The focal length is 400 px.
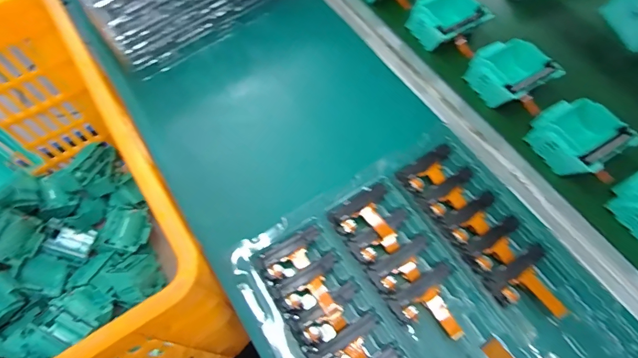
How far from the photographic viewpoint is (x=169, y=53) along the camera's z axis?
0.536 m

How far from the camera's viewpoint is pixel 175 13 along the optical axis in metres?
0.505

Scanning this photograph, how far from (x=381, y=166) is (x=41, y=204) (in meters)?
0.585

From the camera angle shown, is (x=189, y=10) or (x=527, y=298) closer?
(x=527, y=298)

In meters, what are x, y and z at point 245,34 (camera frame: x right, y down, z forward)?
(-0.101, -0.199, 0.563)

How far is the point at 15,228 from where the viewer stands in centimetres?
61.1

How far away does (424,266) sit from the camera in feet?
1.257

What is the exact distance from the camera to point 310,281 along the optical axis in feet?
1.235

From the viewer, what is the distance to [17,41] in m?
0.538

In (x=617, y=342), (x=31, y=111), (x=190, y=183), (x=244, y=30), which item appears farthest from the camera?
(x=31, y=111)

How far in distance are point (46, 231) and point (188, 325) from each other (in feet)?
1.302

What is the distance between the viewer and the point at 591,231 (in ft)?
1.327

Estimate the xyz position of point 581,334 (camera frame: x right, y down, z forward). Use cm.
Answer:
(23.5, 13.9, 35.3)

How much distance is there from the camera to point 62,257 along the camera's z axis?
2.220 ft

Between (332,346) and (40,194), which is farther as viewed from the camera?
(40,194)

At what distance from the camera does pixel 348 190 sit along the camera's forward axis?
16.34 inches

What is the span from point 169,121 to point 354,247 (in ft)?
1.007

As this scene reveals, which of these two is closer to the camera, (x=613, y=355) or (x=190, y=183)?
(x=613, y=355)

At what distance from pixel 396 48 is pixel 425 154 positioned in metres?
0.173

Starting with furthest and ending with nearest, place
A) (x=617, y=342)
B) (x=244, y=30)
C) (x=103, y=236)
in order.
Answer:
(x=103, y=236)
(x=244, y=30)
(x=617, y=342)

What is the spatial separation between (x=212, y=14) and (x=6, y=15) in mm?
249

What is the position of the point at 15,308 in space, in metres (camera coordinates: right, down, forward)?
(-0.441, 0.189, 0.593)

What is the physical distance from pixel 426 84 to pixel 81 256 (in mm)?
619
